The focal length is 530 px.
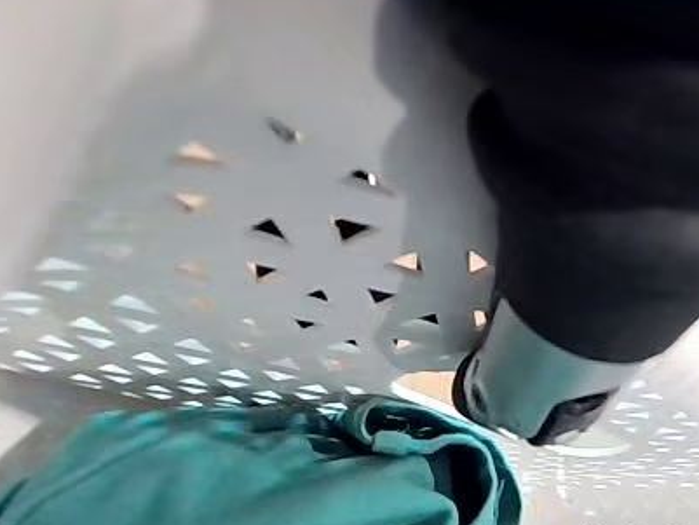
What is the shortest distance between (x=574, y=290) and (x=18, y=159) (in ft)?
0.230

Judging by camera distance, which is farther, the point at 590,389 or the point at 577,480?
the point at 577,480

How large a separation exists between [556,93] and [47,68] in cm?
5.3

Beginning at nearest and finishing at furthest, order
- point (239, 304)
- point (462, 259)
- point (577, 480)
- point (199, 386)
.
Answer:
point (462, 259) → point (239, 304) → point (199, 386) → point (577, 480)

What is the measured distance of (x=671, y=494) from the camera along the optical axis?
19.9cm

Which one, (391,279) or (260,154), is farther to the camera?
(391,279)

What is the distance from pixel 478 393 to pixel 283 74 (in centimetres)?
6.5

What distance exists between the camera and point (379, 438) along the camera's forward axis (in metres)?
0.167

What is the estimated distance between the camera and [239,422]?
0.574 ft

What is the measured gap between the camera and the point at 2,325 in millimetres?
147

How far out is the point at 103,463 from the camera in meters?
0.175

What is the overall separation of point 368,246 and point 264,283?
37 mm

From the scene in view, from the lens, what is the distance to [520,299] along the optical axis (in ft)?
0.238

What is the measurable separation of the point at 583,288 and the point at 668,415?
0.128 meters

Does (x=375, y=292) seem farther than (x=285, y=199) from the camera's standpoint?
Yes

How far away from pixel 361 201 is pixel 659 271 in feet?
0.141

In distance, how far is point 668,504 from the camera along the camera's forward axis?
0.662 ft

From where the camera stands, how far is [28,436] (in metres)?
0.187

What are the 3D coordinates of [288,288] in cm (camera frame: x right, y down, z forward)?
(-1.3, 0.6, 11.8)

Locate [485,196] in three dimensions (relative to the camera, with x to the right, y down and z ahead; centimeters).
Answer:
(1.9, -0.9, 7.0)

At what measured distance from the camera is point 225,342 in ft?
0.465

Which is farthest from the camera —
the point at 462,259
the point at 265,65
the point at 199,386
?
the point at 199,386

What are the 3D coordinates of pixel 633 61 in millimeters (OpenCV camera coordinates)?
(26, -18, 45)
